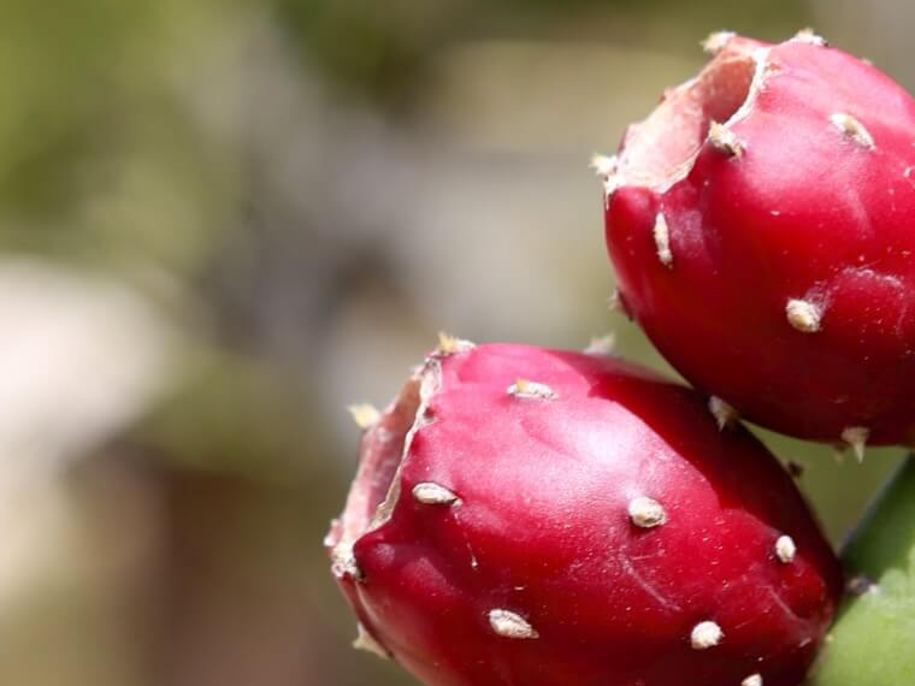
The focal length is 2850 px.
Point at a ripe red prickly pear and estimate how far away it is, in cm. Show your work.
Location: (578, 546)
Endpoints: (356, 478), (828, 620)
Size in pixels = √((828 − 356)² + (620 − 478)²) = 493 px
True size ≈ 6.2 cm
Depth = focal length × true size / size in pixels = 2850 × 6.2 / 493 = 35.8 cm
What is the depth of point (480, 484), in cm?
34.9
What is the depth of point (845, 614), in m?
0.386
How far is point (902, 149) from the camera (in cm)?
35.8
